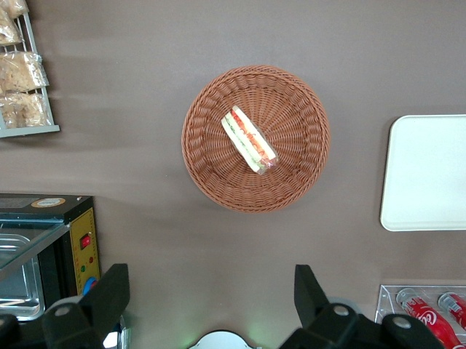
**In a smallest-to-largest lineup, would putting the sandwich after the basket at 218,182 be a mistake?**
yes

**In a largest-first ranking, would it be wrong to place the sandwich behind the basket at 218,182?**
no

